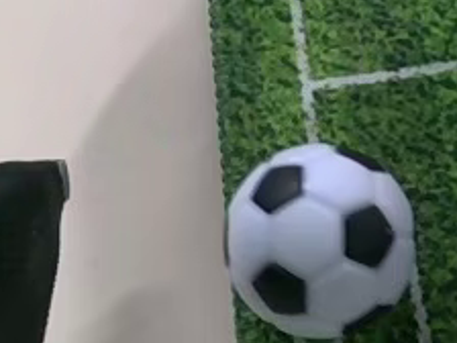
<question>Set the gripper width for the soccer ball: how wide is it in cm? Reply in plain English.</question>
<answer>In reality, the soccer ball is 2.3 cm wide.</answer>
<question>What's the camera's distance to the soccer ball in cm? Reply in plain English.</question>
<answer>The distance from the camera to the soccer ball is 9.2 cm.</answer>
